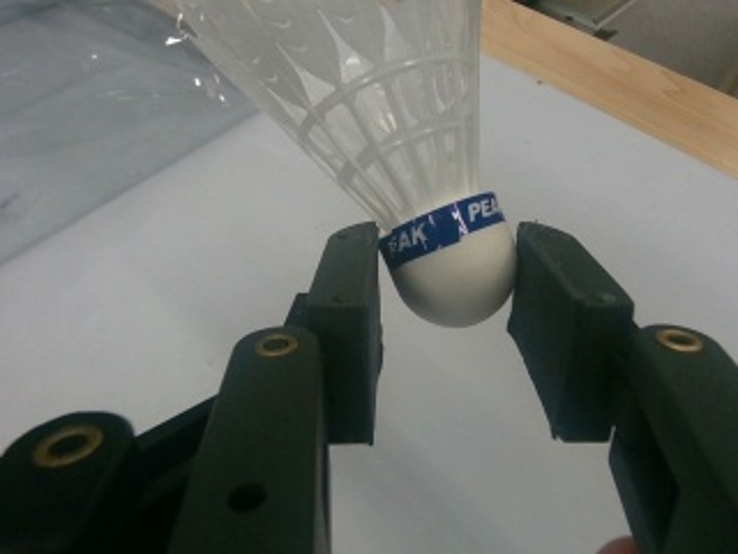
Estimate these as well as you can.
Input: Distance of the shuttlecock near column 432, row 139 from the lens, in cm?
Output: 10.1
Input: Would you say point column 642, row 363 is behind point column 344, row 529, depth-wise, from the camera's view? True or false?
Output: False
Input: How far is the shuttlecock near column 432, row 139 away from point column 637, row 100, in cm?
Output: 29.7
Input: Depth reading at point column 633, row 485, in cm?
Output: 6.9
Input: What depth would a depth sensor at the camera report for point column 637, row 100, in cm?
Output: 32.5
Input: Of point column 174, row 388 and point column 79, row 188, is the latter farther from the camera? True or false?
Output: True
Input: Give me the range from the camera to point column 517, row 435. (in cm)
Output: 19.2
